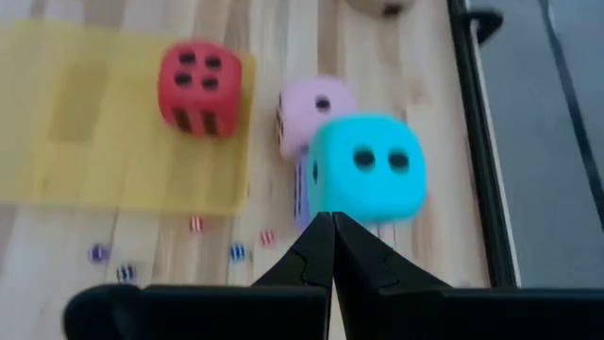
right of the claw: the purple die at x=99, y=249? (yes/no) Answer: No
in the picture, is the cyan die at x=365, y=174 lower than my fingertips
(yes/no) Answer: No
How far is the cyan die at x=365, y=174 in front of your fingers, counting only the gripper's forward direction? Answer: 10.9 cm
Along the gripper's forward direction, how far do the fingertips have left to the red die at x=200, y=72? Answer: 22.5 cm
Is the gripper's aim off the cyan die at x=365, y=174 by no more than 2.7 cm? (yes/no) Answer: No
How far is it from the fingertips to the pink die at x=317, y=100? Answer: 23.3 cm
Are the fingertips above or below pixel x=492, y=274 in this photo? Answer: Above
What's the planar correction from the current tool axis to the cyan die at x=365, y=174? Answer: 3.4 cm right, 2.4 cm down
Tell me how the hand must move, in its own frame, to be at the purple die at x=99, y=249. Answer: 22.2 cm left, 13.2 cm down, 17.0 cm forward
